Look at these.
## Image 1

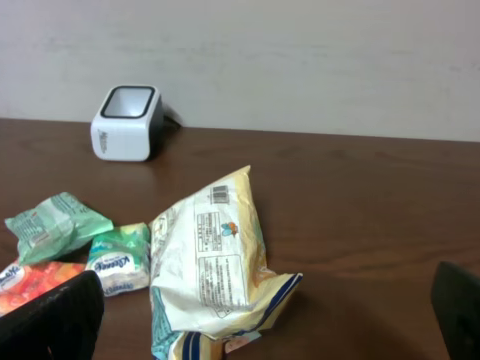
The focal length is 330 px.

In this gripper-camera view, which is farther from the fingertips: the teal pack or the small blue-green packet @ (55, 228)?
the small blue-green packet
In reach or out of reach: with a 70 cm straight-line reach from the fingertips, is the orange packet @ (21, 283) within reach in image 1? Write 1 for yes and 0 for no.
1
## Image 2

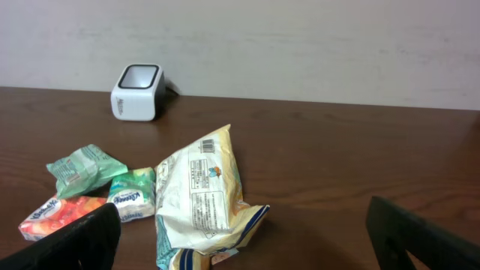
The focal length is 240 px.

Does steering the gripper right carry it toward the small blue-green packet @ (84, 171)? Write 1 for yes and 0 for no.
0
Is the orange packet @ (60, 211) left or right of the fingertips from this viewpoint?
left
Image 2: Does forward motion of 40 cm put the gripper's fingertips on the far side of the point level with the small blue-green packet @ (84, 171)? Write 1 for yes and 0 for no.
1
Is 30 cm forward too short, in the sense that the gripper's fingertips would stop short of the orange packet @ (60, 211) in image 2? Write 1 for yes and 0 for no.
0
